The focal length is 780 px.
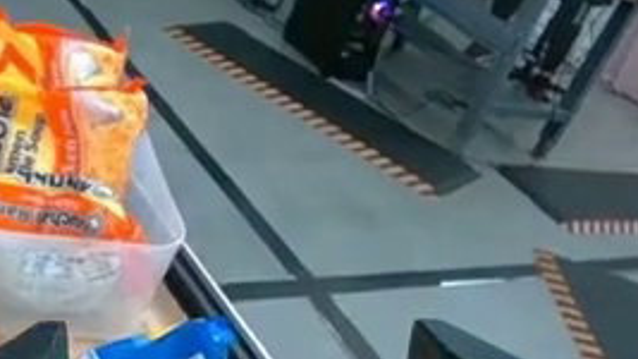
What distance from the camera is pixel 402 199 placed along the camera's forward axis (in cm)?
279.9

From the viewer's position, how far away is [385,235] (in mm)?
2523

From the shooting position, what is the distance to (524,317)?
2.391 m

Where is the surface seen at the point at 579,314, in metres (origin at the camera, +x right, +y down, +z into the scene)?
(0.782, 0.419, 2.533)

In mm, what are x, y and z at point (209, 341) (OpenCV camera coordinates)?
(-45, 66, 312)

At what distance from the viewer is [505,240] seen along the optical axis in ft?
9.205

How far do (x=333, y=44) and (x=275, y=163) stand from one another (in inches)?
44.21

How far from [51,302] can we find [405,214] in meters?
2.308

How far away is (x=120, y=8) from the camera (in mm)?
3469

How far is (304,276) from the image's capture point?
2136 millimetres

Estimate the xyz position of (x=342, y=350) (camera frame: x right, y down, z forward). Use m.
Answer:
(0.052, 0.417, 1.917)

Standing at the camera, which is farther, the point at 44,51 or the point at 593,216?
the point at 593,216

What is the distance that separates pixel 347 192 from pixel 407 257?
0.350m

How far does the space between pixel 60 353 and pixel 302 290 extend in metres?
2.000

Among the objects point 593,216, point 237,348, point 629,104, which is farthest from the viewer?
point 629,104

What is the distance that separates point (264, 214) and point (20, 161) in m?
1.884

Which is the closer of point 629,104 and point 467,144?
point 467,144

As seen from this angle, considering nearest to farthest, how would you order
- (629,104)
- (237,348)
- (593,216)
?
(237,348), (593,216), (629,104)

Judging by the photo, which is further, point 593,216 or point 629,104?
point 629,104

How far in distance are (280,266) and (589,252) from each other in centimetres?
135.1

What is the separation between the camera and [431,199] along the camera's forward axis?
2.883 metres

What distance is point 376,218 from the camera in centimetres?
259.6

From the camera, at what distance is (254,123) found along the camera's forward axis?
2899 millimetres
